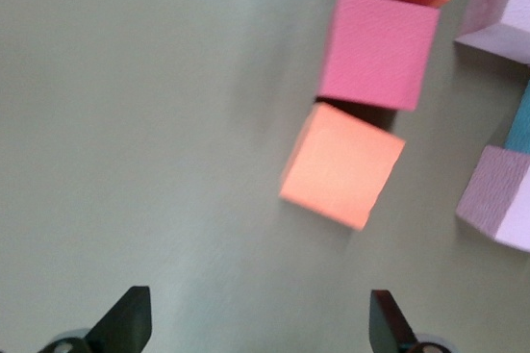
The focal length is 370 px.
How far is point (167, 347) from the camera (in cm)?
32.6
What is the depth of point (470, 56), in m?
0.279
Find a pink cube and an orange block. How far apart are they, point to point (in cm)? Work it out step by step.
Pink cube: pixel (381, 37), depth ≈ 21.9 cm
Orange block: pixel (342, 160), depth ≈ 23.1 cm
Offset across the image ≈ 7.5 cm
Depth offset = 23.1 − 21.9 = 1.2 cm
Total distance = √(offset across the image² + depth offset²) = √(7.5² + 1.2²) = 7.6 cm
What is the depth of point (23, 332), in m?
0.322
